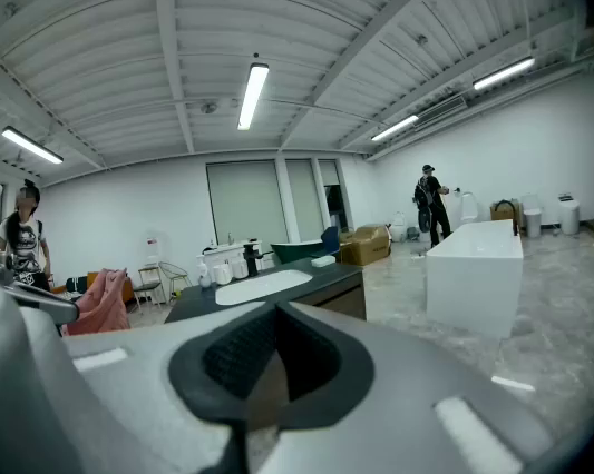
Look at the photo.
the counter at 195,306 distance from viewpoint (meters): 0.58
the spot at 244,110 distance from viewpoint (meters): 1.73
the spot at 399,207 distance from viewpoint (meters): 4.48
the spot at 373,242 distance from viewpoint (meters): 3.05
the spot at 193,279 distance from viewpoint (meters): 2.77
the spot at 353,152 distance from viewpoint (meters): 4.59
